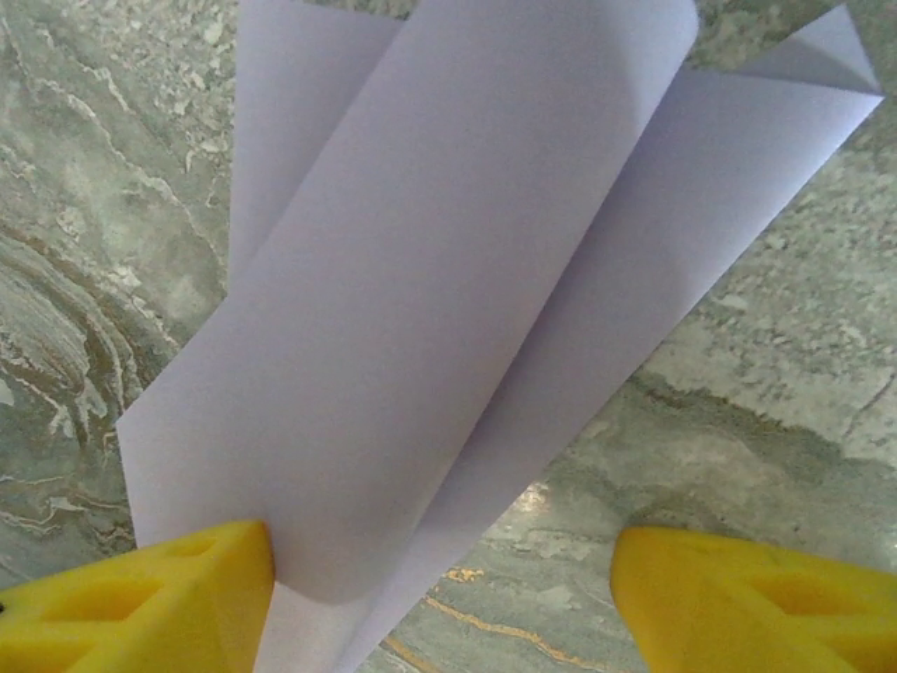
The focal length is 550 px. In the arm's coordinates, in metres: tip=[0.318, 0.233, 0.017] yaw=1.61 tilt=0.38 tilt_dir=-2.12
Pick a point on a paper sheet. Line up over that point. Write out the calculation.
Paper sheet: pixel (652, 253)
Going straight down, the gripper lands at: (461, 535)
Error right in the picture ~ 0.029 m
Error up in the picture ~ 0.050 m
Picture right, in the arm's axes = (cos(yaw), sin(yaw)) = (cos(1.61), sin(1.61)) = (-0.039, 0.999)
Picture up, in the arm's axes = (-sin(yaw), cos(yaw)) = (-0.999, -0.039)
Move = error right * picture right + error up * picture up = 0.029 * (-0.039, 0.999) + 0.050 * (-0.999, -0.039) = (-0.051, 0.027) m
New position = tip + move = (0.318, 0.233) + (-0.051, 0.027) = (0.267, 0.260) m
Distance to move = sqrt((-0.051)**2 + 0.027**2) = 0.058 m
Already lined up (within 0.02 m)? 0.058 >= 0.02, so no
